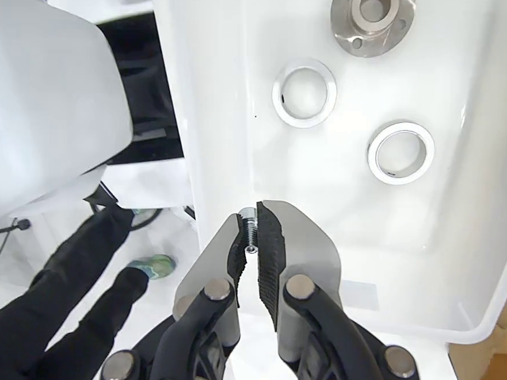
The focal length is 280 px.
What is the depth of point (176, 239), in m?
1.237
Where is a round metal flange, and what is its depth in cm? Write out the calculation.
Location: (397, 25)
Opposite edges: (330, 10), (414, 10)
Apparent size = 414 - 330 = 84 px
Physical size ~ 5.5 cm
Depth = focal length * physical size / apparent size = 280 * 5.5 / 84 = 18.3 cm
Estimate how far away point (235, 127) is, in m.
0.239
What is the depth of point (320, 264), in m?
0.097
